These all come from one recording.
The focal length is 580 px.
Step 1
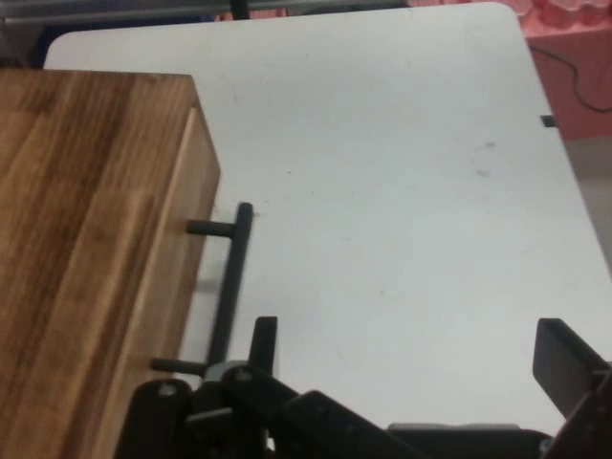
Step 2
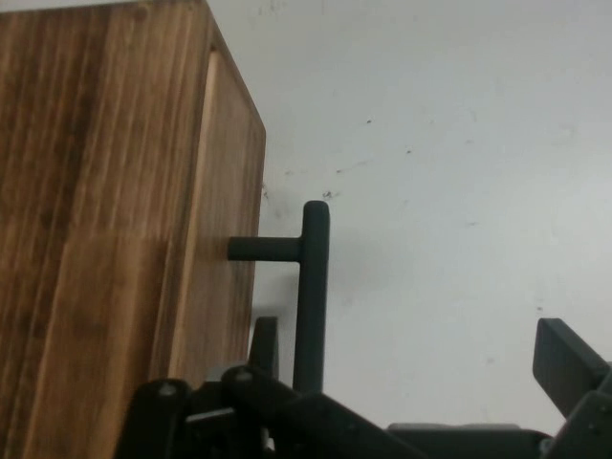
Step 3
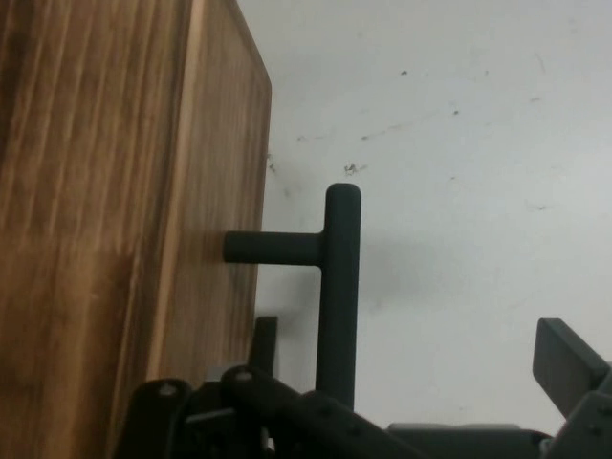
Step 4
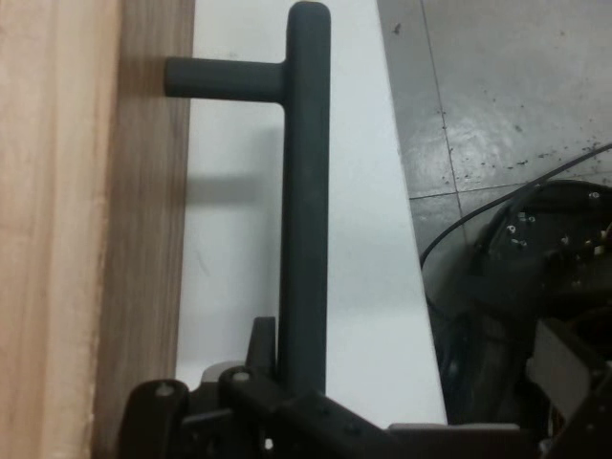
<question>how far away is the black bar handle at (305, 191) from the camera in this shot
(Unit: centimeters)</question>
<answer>18.2</answer>
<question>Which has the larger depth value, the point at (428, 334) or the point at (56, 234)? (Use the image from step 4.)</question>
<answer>point at (428, 334)</answer>
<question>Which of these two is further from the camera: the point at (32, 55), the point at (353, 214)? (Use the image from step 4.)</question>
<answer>point at (353, 214)</answer>
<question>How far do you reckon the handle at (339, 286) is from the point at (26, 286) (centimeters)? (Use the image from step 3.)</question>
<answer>10.8</answer>
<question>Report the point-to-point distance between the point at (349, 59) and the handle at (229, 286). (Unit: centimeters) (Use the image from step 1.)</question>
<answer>37.2</answer>
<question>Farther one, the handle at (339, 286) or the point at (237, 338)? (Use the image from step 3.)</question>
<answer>point at (237, 338)</answer>
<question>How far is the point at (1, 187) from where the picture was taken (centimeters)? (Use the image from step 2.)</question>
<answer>27.6</answer>
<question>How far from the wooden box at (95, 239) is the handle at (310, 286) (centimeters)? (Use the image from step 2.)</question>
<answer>10.7</answer>
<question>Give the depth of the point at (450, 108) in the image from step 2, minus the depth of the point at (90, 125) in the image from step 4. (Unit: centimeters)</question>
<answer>27.5</answer>
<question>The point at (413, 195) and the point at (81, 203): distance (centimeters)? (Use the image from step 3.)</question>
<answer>17.9</answer>
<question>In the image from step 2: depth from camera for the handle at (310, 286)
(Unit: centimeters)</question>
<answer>30.0</answer>
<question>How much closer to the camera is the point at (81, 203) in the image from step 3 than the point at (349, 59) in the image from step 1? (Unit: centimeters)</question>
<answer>53.8</answer>
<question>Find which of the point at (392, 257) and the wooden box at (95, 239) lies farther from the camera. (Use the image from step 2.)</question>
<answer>point at (392, 257)</answer>
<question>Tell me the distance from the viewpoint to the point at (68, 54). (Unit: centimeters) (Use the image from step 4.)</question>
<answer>13.5</answer>
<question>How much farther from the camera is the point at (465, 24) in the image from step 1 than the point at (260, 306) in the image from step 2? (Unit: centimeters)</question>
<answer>36.1</answer>
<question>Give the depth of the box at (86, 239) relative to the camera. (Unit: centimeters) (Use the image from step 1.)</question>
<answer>42.8</answer>
